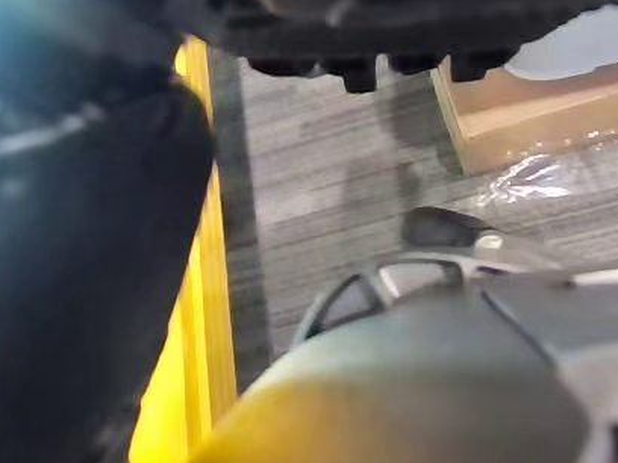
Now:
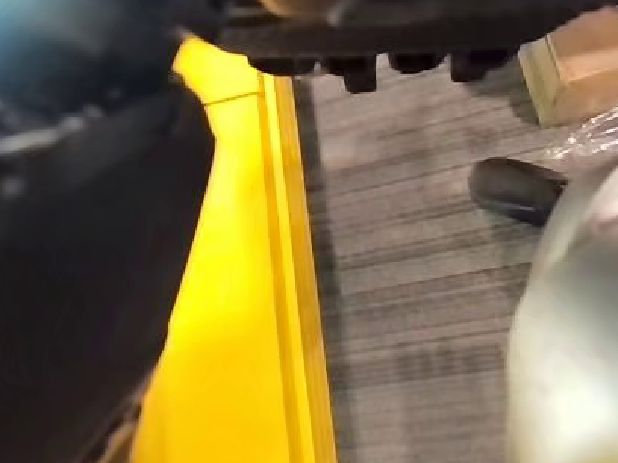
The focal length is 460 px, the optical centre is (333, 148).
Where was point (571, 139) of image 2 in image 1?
[493, 187]
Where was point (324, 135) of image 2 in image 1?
[260, 188]
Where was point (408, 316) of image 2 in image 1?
hidden
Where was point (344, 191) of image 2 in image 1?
[278, 245]
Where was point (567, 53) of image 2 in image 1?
[464, 112]
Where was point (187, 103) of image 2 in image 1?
on the gripper
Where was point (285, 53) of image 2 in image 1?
on the gripper
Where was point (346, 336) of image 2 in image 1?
hidden
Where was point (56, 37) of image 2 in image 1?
on the gripper
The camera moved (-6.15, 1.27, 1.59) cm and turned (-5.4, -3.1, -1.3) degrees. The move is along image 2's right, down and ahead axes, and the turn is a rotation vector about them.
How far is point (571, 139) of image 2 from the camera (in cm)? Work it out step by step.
In image 1: (493, 187)
Lens distortion: small
Without the rotation = (493, 187) rotated by (5.4, 3.1, 1.3) degrees = (520, 148)
Parallax in x = 520 − 571 = -51 px
Pixels from centre = 520 − 333 = 187 px
Depth = (focal length × move right − pixels from centre × move ahead) ÷ parallax = (460 × (-6.15) − 187 × 1.59) ÷ (-51) = (-2829 − 297.33) ÷ (-51) = -3126.33 ÷ (-51) = 61.3 cm
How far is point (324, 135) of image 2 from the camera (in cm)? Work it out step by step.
In image 1: (260, 188)
Lens distortion: small
Without the rotation = (260, 188) rotated by (5.4, 3.1, 1.3) degrees = (285, 143)
Parallax in x = 285 − 324 = -39 px
Pixels from centre = 285 − 333 = -48 px
Depth = (focal length × move right − pixels from centre × move ahead) ÷ parallax = (460 × (-6.15) − (-48) × 1.59) ÷ (-39) = (-2829 − (-76.32)) ÷ (-39) = -2752.68 ÷ (-39) = 70.6 cm
